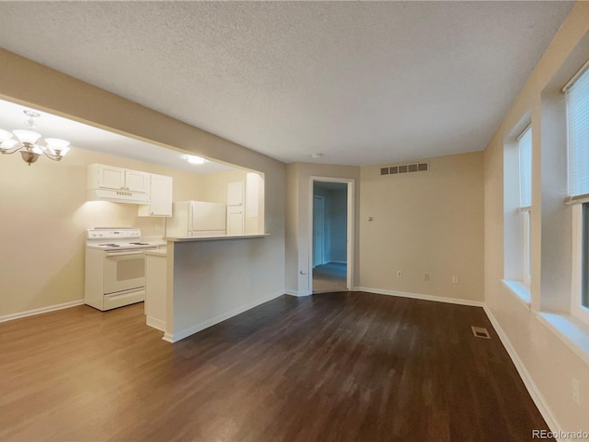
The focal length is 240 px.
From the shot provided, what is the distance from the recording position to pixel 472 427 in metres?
1.49

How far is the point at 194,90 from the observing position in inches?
80.1

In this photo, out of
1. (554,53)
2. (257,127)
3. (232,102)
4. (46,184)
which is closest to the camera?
(554,53)

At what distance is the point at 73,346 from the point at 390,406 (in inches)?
122

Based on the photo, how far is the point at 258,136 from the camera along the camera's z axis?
3.11m

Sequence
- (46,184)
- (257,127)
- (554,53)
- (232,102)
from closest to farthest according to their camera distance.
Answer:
(554,53) < (232,102) < (257,127) < (46,184)

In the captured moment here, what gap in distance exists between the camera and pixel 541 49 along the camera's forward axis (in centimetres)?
153

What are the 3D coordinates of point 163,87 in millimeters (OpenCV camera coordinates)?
(-1101, -1125, 1986)

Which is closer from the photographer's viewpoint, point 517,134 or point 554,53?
point 554,53

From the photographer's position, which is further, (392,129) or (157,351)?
(392,129)

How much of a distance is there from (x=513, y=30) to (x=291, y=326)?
3.23 metres

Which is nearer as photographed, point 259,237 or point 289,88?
point 289,88

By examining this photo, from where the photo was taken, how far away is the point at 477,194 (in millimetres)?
3694

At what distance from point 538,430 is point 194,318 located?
3051 mm

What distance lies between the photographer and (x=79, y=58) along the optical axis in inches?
64.6

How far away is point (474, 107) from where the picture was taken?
2.29m

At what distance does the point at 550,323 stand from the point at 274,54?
247 cm

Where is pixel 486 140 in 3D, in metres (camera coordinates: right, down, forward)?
(2.63, -1.09, 3.23)

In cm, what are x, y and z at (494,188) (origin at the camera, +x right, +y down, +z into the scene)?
(254, -41, 299)

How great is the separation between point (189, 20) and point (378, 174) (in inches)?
151

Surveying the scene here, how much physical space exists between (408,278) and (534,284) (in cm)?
257

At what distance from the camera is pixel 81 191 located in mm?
3837

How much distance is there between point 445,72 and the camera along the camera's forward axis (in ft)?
5.73
